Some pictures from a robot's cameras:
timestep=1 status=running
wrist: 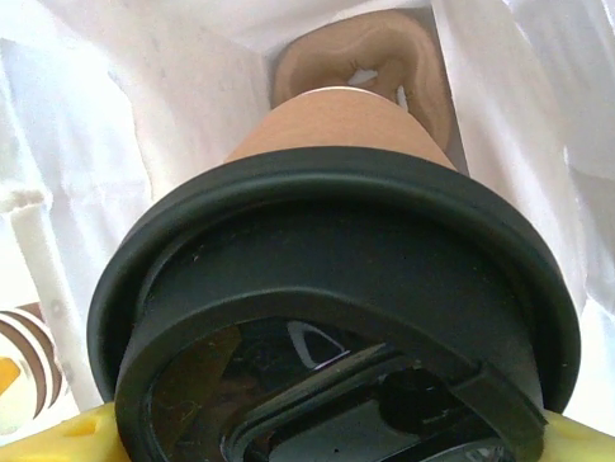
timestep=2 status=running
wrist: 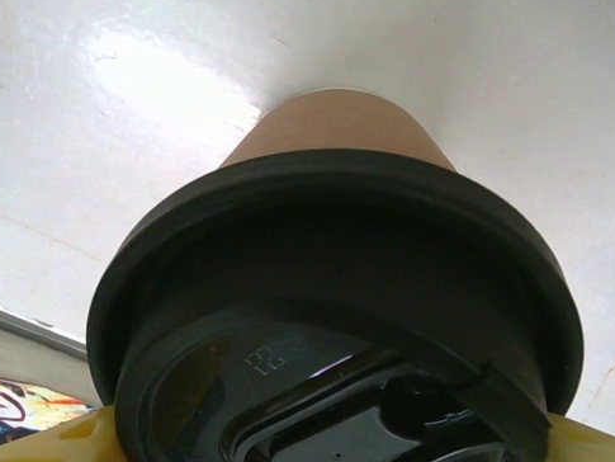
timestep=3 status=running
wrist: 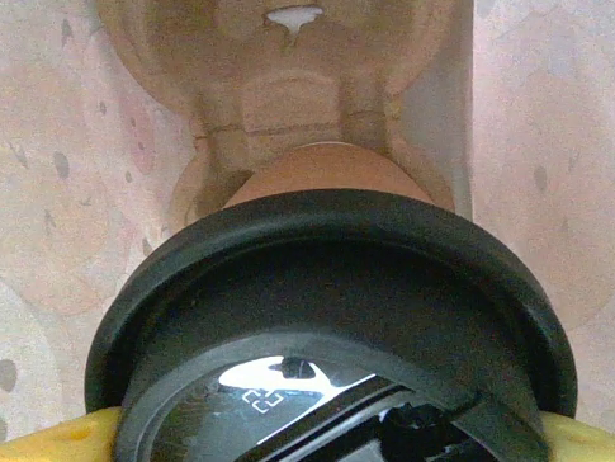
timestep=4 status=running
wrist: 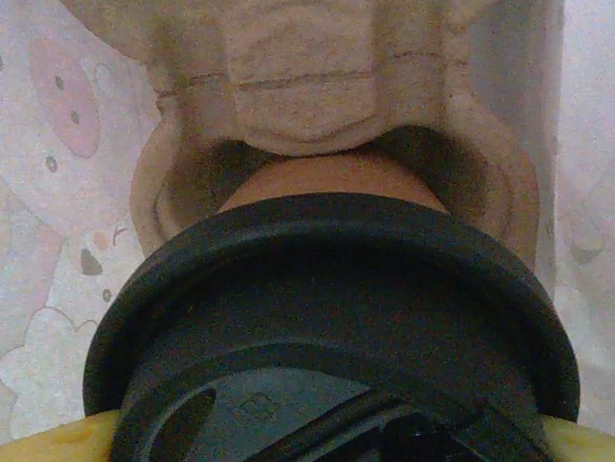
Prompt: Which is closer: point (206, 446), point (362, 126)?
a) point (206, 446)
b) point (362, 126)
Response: a

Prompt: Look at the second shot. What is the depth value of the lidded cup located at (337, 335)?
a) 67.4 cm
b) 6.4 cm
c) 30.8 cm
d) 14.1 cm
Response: b

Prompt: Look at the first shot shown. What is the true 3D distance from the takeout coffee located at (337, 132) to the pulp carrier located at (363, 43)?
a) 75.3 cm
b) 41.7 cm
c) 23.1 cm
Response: c

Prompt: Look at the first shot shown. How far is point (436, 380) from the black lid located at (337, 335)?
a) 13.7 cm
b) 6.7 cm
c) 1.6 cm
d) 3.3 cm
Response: c

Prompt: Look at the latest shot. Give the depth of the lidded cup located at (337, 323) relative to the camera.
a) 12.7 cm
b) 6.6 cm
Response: b

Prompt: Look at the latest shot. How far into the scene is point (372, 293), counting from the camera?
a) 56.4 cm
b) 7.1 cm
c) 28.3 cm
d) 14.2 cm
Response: b

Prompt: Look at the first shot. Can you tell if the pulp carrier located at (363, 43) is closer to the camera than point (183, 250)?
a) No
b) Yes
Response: a

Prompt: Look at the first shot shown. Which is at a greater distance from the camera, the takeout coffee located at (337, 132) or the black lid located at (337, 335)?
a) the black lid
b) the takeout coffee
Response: b

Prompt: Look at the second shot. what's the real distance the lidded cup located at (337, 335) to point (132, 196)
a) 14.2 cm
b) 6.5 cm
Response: a

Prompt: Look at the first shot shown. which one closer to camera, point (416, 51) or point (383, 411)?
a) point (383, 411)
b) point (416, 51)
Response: a

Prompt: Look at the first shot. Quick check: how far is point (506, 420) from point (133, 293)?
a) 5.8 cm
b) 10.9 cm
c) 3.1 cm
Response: a

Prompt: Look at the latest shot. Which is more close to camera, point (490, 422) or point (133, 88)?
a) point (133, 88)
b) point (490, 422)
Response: b

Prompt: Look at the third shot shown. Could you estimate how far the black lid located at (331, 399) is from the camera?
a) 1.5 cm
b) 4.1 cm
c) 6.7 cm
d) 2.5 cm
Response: c

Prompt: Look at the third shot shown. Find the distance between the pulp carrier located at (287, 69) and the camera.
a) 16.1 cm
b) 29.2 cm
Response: a

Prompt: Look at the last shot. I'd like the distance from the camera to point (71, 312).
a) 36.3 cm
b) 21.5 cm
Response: b

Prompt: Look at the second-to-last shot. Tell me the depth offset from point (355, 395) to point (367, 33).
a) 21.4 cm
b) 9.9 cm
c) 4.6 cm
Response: b

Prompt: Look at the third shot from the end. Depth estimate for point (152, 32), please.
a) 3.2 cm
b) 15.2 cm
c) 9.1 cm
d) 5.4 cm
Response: b

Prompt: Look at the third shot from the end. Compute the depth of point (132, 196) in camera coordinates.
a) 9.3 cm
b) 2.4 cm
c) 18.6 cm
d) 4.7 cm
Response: c

